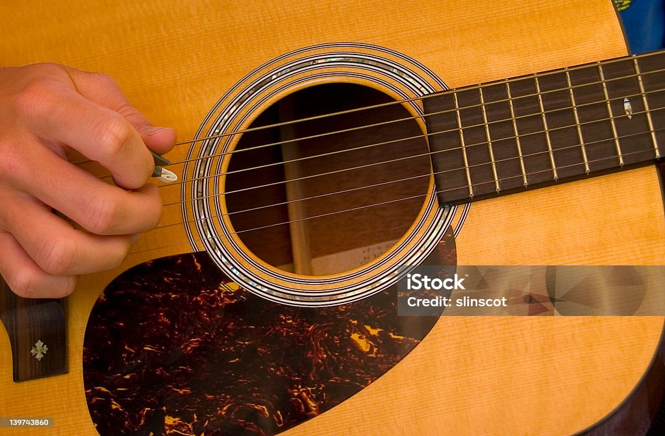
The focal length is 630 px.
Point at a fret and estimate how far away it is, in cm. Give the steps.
Location: (627, 112)
Edges: (616, 61), (639, 160)
Size in pixels = √((639 − 616)² + (160 − 61)²) = 102 px
True size ≈ 4.4 cm
Depth = focal length × true size ÷ size in pixels = 630 × 4.4 ÷ 102 = 27.2 cm
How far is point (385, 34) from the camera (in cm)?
30.1
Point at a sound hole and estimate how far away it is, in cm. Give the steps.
Location: (326, 181)
Edges: (239, 233), (418, 127)
Size in pixels = √((418 − 239)² + (233 − 127)²) = 208 px
True size ≈ 11.9 cm
Depth = focal length × true size ÷ size in pixels = 630 × 11.9 ÷ 208 = 36.0 cm
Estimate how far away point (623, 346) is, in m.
0.27
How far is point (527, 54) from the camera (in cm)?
28.9
